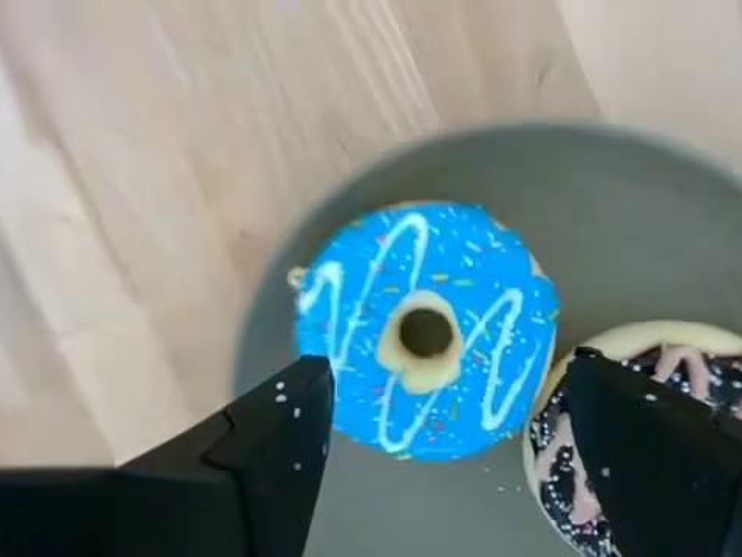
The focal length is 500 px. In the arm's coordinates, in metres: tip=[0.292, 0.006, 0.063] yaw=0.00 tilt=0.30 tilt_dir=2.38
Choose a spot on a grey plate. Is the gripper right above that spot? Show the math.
Grey plate: pixel (677, 232)
Where the gripper would land: (468, 319)
Gap right in the image ≈ 0.065 m
Gap up in the image ≈ 0.026 m
Image right, in the arm's axes = (cos(yaw), sin(yaw)) = (cos(0.00), sin(0.00)) = (1.000, 0.000)
Image up, in the arm's axes = (-sin(yaw), cos(yaw)) = (0.000, 1.000)
Move = gap right × image right + gap up × image up = 0.065 × (1.000, 0.000) + 0.026 × (0.000, 1.000) = (0.065, 0.026) m
Target = tip + move = (0.292, 0.006) + (0.065, 0.026) = (0.357, 0.032) m
Distance to move = √(0.065² + 0.026²) = 0.070 m
Lined up (within 0.02 m)? 0.070 ≥ 0.02, so no
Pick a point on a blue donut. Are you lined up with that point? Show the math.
Blue donut: pixel (424, 328)
Where the gripper would land: (468, 319)
Gap right in the image ≈ -0.015 m
Gap up in the image ≈ -0.005 m
Image right, in the arm's axes = (cos(yaw), sin(yaw)) = (cos(0.00), sin(0.00)) = (1.000, 0.000)
Image up, in the arm's axes = (-sin(yaw), cos(yaw)) = (0.000, 1.000)
Move = gap right × image right + gap up × image up = -0.015 × (1.000, 0.000) + (-0.005) × (0.000, 1.000) = (-0.015, -0.005) m
Target = tip + move = (0.292, 0.006) + (-0.015, -0.005) = (0.277, 0.001) m
Distance to move = √((-0.015)² + (-0.005)²) = 0.016 m
Lined up (within 0.02 m)? 0.016 < 0.02, so yes
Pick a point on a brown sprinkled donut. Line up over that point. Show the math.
Brown sprinkled donut: pixel (711, 381)
Where the gripper would land: (468, 319)
Gap right in the image ≈ 0.071 m
Gap up in the image ≈ -0.017 m
Image right, in the arm's axes = (cos(yaw), sin(yaw)) = (cos(0.00), sin(0.00)) = (1.000, 0.000)
Image up, in the arm's axes = (-sin(yaw), cos(yaw)) = (0.000, 1.000)
Move = gap right × image right + gap up × image up = 0.071 × (1.000, 0.000) + (-0.017) × (0.000, 1.000) = (0.071, -0.017) m
Target = tip + move = (0.292, 0.006) + (0.071, -0.017) = (0.363, -0.011) m
Distance to move = √(0.071² + (-0.017)²) = 0.073 m
Lined up before moving (within 0.02 m)? 0.073 ≥ 0.02, so no
